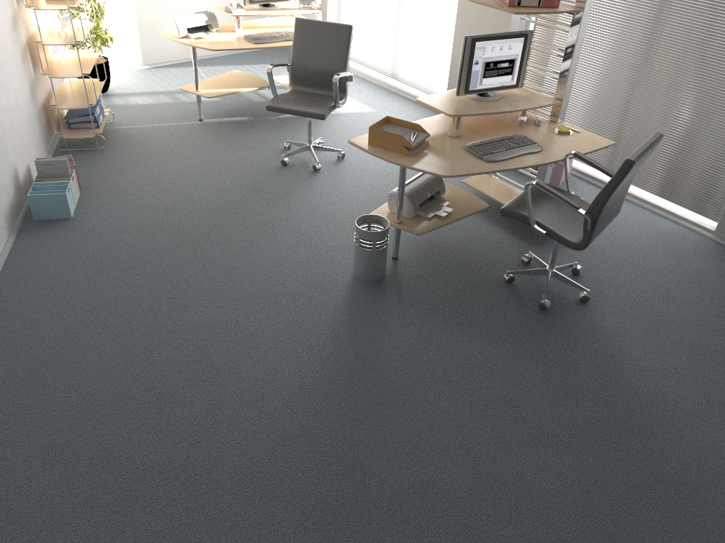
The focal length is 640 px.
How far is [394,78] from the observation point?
6.92 meters

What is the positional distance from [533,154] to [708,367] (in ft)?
5.12

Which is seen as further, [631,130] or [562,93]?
[631,130]

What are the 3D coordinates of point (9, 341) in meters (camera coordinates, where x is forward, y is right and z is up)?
(3.39, -1.87, -0.37)

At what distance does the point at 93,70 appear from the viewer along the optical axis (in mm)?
6208

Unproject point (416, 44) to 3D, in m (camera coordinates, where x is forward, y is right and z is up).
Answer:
(6.50, 0.55, 2.31)

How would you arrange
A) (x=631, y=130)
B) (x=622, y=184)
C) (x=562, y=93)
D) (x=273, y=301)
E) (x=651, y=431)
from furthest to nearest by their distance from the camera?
(x=631, y=130) → (x=562, y=93) → (x=273, y=301) → (x=622, y=184) → (x=651, y=431)

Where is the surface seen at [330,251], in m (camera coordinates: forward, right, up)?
(4.25, -0.21, 0.13)

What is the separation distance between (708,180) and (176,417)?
13.0 feet

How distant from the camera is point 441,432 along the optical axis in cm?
302

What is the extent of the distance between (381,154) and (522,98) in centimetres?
115

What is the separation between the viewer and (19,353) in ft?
10.9

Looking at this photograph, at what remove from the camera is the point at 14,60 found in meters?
4.54

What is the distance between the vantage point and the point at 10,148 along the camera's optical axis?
433 centimetres

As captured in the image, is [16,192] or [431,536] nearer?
[431,536]

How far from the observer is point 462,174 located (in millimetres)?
3643

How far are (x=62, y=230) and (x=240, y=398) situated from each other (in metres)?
2.05

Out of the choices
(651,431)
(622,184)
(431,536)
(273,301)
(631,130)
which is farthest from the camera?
(631,130)

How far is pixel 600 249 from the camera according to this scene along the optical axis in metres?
4.44

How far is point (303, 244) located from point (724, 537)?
9.28 feet

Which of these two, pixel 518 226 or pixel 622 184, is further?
pixel 518 226

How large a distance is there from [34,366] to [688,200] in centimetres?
449

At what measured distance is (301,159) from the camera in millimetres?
5393
